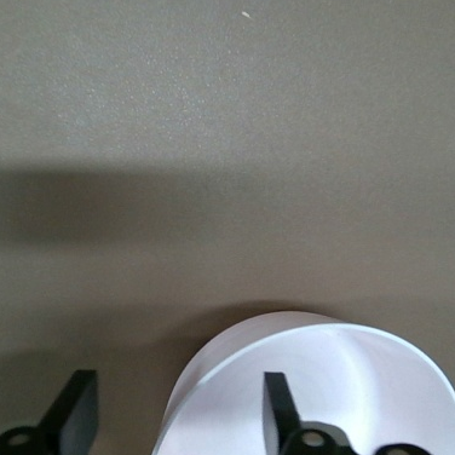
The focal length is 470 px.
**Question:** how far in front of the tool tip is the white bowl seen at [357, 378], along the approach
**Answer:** 1.6 in.

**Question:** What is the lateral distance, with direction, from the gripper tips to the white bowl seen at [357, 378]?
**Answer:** 3.0 in to the right.

